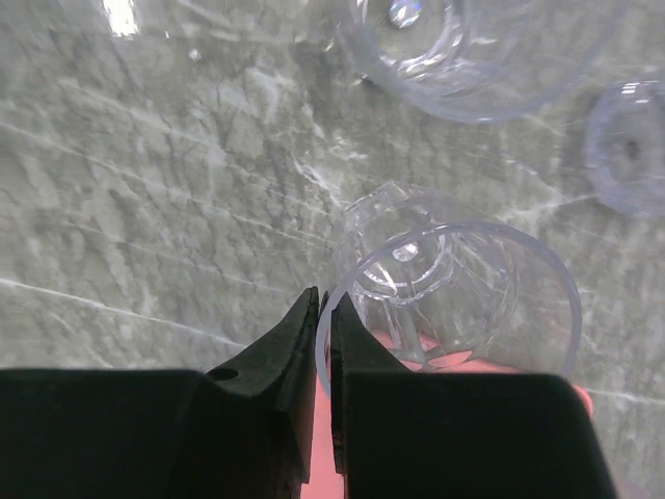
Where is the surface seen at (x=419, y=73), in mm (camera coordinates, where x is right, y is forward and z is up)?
(39, 201, 86)

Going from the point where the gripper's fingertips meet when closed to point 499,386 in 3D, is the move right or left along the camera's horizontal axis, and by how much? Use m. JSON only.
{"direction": "right", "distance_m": 0.018}

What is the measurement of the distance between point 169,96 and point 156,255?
0.265ft

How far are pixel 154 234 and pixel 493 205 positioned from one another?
186 millimetres

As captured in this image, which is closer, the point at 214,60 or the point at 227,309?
the point at 214,60

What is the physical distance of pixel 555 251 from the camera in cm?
25.0

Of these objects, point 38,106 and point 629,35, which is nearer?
point 38,106

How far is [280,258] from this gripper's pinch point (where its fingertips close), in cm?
8.2

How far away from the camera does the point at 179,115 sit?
0.192 metres

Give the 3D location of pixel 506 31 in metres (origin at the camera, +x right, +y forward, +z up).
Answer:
(0.082, 0.200, 0.106)

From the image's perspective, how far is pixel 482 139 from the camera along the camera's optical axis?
0.218 meters

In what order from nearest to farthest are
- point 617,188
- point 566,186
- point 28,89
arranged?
point 28,89 → point 617,188 → point 566,186

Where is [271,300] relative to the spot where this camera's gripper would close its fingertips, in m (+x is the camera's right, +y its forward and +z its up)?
(-0.034, 0.085, -0.012)

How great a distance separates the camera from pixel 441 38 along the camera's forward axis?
0.197m

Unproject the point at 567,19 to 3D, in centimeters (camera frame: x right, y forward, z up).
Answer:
(11.4, 20.2, 11.4)

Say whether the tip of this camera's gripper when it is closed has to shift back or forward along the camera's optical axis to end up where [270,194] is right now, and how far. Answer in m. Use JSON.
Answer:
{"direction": "forward", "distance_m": 0.063}

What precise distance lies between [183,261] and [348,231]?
0.090 m

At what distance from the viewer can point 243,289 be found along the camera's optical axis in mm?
229

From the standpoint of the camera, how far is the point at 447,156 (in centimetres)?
21.9

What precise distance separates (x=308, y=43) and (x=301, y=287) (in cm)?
12.6

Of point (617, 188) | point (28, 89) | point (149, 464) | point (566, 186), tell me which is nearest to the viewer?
point (149, 464)

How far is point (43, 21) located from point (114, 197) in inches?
3.06

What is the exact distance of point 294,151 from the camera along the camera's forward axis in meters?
0.206

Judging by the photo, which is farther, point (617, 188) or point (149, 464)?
point (617, 188)

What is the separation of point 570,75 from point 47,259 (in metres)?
0.288

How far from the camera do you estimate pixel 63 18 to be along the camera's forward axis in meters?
0.172

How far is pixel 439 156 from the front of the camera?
218 mm
